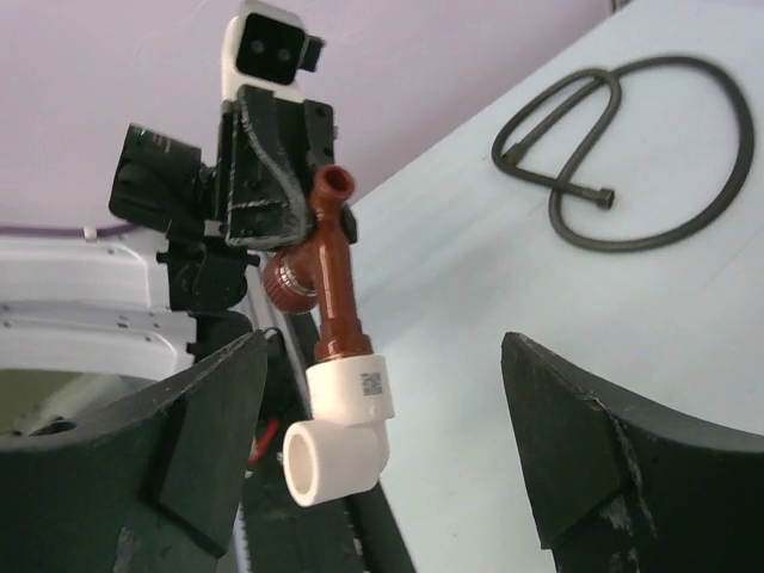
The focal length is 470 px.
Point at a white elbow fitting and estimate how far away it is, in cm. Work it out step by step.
Location: (338, 450)
Opposite edges: (326, 362), (348, 494)
Size in pixels = √((348 − 326)² + (494 − 362)²) = 134 px
Real size ≈ 5.5 cm
Depth = focal length × real size / size in pixels = 470 × 5.5 / 134 = 19.3 cm
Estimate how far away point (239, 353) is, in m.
0.123
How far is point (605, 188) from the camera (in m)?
0.531
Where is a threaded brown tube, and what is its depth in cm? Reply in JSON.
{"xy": [312, 273], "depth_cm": 23.9}
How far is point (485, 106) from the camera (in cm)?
77.9
